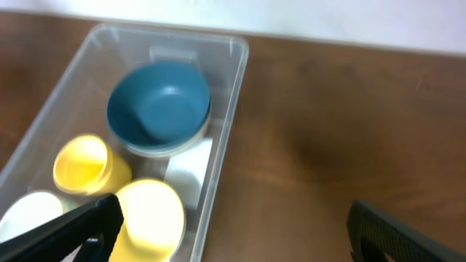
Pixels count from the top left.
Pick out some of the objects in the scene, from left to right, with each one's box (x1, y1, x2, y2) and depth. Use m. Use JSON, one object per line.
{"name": "clear plastic bin", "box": [0, 24, 248, 261], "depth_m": 0.380}
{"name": "yellow cup", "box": [53, 135, 132, 195], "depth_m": 0.357}
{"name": "blue bowl", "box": [106, 61, 210, 149], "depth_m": 0.452}
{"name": "yellow cup", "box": [109, 178, 186, 262], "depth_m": 0.362}

